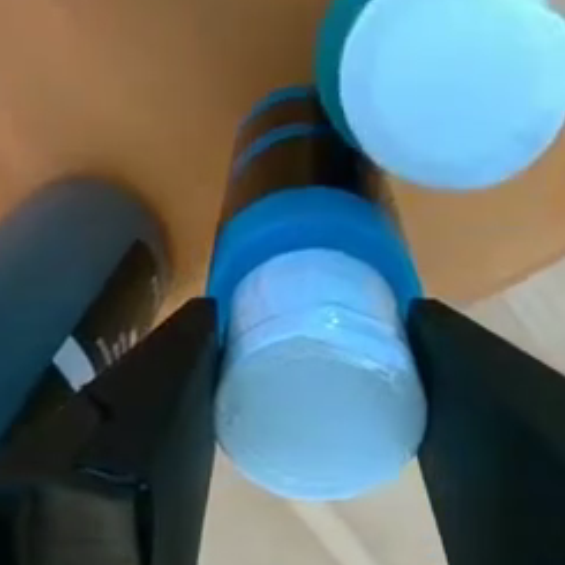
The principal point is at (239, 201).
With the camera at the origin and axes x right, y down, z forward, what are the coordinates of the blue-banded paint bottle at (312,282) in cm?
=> 0.9, 1.1, 9.7
